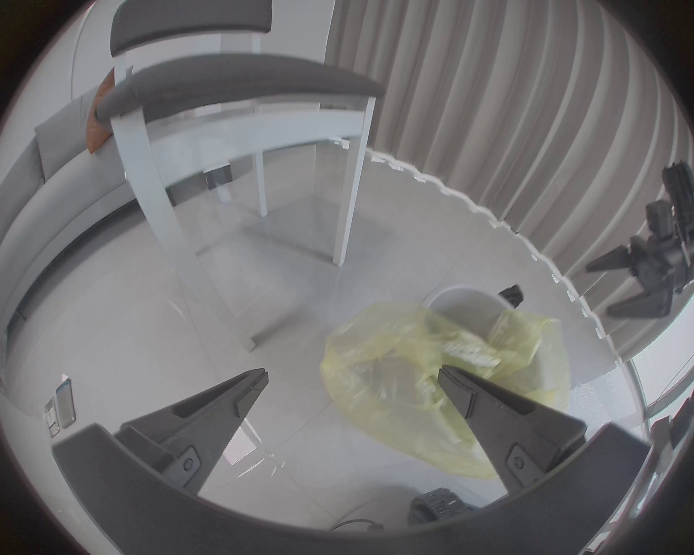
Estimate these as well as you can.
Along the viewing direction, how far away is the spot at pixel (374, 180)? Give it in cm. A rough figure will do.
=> 102cm.
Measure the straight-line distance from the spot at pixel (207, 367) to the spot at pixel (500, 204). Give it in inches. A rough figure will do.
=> 62in.
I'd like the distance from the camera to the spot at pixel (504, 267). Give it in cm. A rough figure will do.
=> 71cm.
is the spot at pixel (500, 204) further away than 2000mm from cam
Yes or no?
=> No.
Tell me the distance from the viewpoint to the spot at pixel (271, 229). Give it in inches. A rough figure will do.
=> 24in.
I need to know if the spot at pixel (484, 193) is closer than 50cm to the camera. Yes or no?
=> No.
